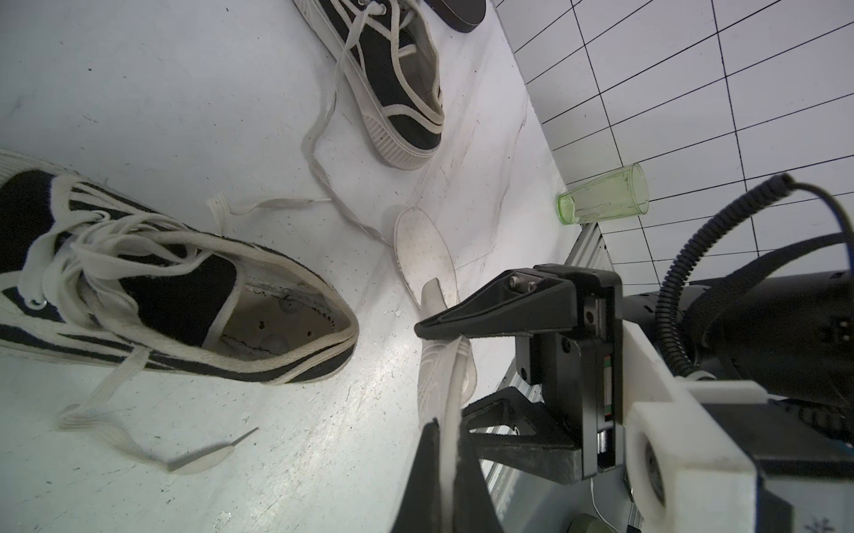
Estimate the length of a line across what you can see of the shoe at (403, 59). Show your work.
Actual size ≈ 9.1 cm
Opposite edges: (350, 86), (433, 45)
Size in pixels = √((433 - 350)² + (86 - 45)²) = 93 px
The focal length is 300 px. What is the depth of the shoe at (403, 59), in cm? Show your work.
Distance = focal length · actual size / size in pixels = 300 · 9.1 / 93 = 29.4 cm
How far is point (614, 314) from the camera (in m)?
0.150
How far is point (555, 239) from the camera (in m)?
0.582
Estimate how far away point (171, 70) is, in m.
0.222
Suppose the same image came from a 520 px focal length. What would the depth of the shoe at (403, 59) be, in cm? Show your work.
Distance = focal length · actual size / size in pixels = 520 · 9.1 / 93 = 50.9 cm
